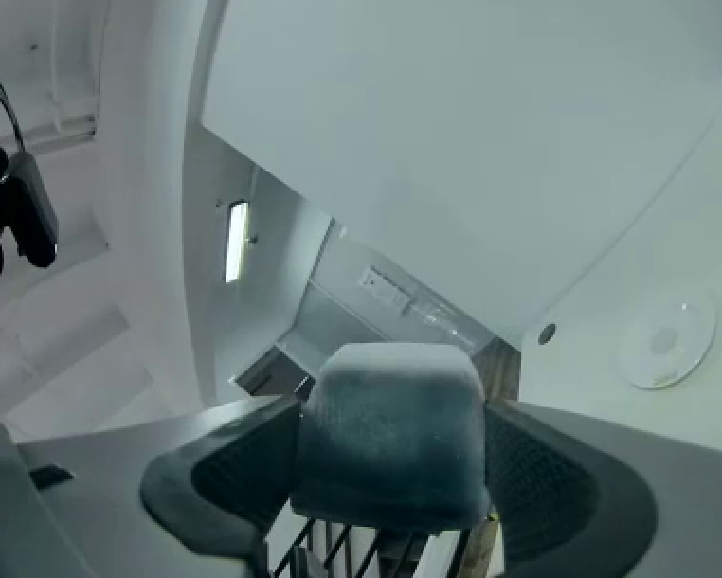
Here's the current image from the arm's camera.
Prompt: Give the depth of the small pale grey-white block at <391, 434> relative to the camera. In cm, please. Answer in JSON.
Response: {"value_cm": 8.5}

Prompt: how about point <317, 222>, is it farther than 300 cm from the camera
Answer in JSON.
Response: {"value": true}

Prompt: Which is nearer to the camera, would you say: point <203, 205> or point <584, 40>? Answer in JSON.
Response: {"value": "point <584, 40>"}

